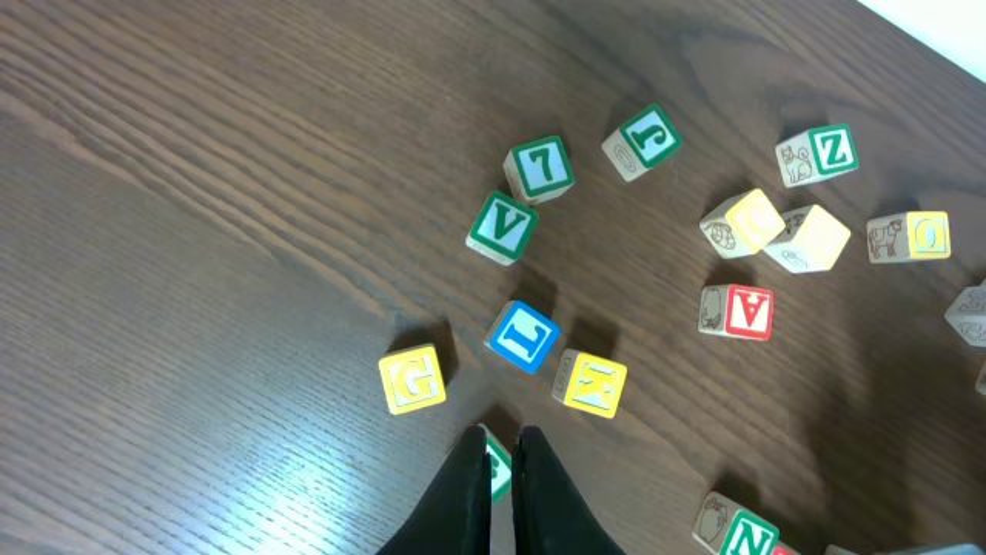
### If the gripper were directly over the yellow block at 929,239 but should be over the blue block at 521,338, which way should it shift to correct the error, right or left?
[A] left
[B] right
A

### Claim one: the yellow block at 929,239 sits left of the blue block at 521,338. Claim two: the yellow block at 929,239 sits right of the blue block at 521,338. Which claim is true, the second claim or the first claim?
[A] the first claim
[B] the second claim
B

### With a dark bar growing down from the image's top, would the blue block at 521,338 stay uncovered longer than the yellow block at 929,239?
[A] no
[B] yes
B

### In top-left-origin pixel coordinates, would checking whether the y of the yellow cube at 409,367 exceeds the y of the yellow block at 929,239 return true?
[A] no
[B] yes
B

